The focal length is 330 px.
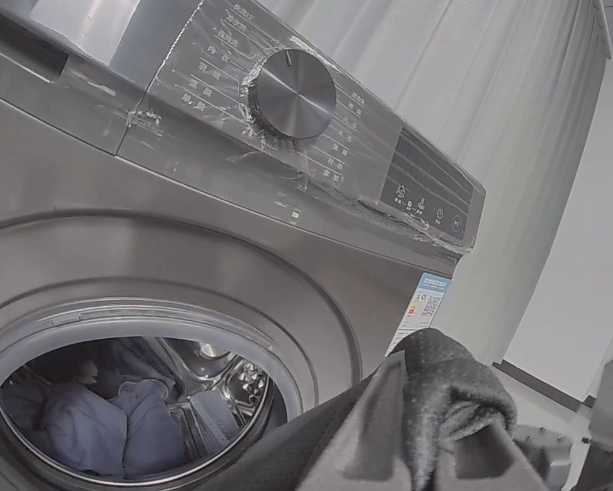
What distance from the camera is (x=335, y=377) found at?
1.158 ft

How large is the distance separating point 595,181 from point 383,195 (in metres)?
2.58

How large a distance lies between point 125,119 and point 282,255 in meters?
0.14

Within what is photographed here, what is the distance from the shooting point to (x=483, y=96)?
3.353 feet

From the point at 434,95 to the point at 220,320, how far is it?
955 millimetres

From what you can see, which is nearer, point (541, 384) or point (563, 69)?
point (563, 69)

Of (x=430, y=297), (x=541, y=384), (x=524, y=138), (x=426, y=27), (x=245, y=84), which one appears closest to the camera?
(x=245, y=84)

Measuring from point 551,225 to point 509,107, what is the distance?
118.8cm

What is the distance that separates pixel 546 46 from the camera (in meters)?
1.14

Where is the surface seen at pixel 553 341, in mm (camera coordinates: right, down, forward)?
(1695, 782, 1880)

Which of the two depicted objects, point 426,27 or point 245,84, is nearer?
point 245,84

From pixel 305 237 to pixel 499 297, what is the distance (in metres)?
1.84

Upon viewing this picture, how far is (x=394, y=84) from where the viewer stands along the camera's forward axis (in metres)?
0.82

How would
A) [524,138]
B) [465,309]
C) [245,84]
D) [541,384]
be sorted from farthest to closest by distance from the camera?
[541,384], [465,309], [524,138], [245,84]

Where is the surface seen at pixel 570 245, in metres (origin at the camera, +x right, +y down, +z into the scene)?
(1.895, 0.075, 1.875)

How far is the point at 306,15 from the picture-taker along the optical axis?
0.65 metres

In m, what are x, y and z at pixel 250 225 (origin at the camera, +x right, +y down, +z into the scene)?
(-0.039, -0.013, 0.235)

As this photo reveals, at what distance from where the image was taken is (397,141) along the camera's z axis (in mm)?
270

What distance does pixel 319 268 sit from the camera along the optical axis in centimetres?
27.9

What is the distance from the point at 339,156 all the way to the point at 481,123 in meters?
1.12

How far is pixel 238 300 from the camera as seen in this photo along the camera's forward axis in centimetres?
26.8

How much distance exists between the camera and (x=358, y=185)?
0.26 meters

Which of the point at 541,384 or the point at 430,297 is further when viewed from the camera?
the point at 541,384
